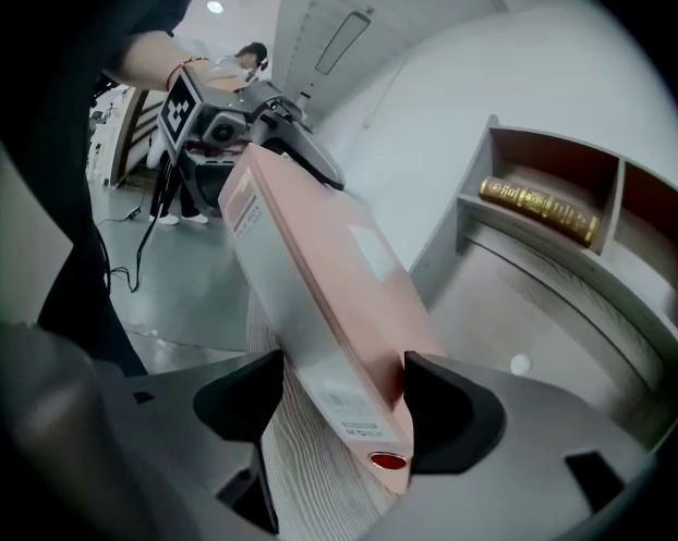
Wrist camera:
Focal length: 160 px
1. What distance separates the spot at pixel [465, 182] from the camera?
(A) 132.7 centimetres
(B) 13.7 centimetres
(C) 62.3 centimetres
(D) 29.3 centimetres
D
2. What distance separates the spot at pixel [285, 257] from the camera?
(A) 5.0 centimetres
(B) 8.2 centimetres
B
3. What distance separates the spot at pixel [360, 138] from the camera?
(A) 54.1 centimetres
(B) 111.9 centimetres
B
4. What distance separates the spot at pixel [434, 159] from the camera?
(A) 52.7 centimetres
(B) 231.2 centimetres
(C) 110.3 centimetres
A
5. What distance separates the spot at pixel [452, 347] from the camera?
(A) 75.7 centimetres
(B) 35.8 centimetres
B
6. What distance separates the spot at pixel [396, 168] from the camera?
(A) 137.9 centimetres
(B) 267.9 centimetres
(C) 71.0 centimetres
C
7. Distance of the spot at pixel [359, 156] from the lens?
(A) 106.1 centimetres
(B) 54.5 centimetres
A
